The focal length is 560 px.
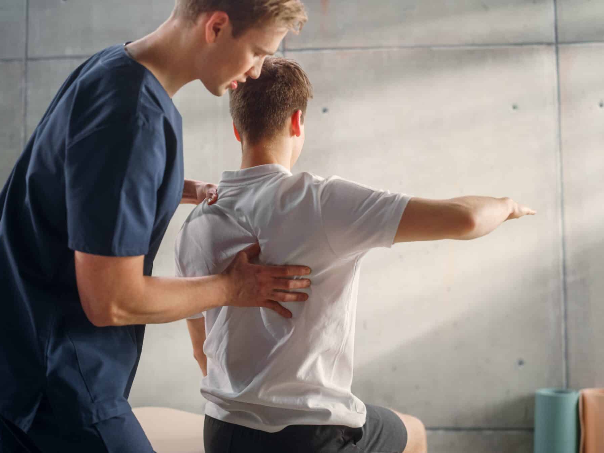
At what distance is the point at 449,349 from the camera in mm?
2976

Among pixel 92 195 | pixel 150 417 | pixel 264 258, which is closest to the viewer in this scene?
pixel 92 195

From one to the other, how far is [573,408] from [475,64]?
5.95 feet

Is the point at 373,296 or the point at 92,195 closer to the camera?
the point at 92,195

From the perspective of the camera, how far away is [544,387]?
9.62ft

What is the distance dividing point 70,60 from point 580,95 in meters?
2.79

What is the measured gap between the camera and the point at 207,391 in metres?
1.30

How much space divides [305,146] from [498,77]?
1.10 meters

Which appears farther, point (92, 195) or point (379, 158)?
point (379, 158)

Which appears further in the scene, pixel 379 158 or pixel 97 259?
pixel 379 158

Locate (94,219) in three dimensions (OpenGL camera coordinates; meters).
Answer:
(-0.32, 0.01, -0.87)

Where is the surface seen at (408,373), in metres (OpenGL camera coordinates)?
(0.56, -0.78, -2.98)

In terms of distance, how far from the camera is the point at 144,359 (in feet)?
10.1

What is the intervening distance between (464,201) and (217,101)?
2236 mm

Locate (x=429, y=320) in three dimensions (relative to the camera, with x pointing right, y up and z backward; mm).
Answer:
(673, -497, -2984)

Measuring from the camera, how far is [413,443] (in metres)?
1.61

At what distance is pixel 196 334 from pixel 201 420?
104 cm

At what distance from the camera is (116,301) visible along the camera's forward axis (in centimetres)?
91

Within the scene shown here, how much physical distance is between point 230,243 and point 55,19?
2533 millimetres

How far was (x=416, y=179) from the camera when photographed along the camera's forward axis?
3.02 metres

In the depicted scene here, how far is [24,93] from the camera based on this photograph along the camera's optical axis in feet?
10.4

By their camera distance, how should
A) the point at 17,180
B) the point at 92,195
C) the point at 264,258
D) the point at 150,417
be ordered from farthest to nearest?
the point at 150,417 → the point at 264,258 → the point at 17,180 → the point at 92,195

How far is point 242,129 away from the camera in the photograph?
4.61 ft
